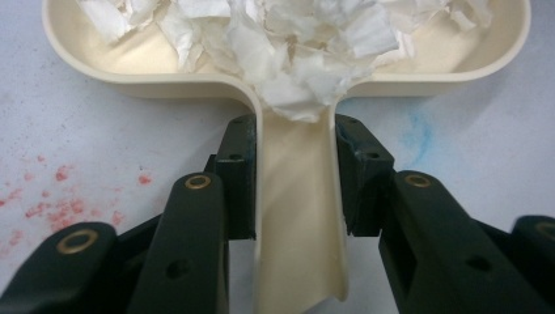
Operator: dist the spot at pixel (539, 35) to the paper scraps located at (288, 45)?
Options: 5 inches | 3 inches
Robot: 5 inches
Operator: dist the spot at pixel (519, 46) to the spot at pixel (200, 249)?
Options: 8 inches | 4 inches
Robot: 4 inches
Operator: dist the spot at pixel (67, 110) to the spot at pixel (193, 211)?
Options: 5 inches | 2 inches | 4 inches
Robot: 4 inches
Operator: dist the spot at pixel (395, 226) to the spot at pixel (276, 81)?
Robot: 2 inches
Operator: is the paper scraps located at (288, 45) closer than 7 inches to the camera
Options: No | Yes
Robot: Yes
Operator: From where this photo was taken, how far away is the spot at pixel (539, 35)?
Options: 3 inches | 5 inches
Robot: 5 inches
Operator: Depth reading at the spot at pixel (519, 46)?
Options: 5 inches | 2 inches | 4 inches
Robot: 4 inches
